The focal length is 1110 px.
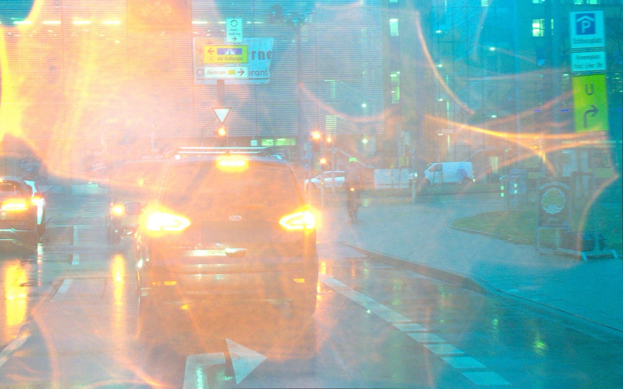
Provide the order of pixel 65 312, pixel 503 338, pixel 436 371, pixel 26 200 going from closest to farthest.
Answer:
pixel 436 371 → pixel 65 312 → pixel 503 338 → pixel 26 200

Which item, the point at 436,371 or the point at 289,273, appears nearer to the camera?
the point at 436,371

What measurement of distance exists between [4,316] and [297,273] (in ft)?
43.3

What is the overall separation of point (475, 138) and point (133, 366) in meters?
8.58

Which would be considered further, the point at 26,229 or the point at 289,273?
the point at 26,229

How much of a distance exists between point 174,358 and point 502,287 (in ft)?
26.0

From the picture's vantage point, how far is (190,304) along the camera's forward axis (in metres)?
10.6

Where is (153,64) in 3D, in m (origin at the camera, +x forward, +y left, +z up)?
(40.06, 5.62, 4.53)

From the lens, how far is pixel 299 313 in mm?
10695

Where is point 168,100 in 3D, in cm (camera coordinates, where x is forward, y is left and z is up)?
(4020, 509, 326)

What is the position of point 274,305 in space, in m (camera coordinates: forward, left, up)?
(10.64, 0.33, -1.09)

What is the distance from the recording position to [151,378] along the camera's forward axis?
34.1ft

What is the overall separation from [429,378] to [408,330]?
8.82 feet

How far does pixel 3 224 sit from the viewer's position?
22.3 m

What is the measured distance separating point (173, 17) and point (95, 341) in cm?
3065

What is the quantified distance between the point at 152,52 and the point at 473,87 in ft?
80.1

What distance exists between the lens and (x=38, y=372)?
8689 mm

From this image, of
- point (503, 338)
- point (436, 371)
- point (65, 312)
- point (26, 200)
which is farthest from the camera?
point (26, 200)

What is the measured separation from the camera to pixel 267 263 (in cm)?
1062

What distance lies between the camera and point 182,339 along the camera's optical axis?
10489 millimetres

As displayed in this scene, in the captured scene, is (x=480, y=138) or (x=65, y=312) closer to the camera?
(x=65, y=312)

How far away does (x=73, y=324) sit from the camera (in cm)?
1051

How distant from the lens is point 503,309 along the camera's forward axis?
1705 centimetres
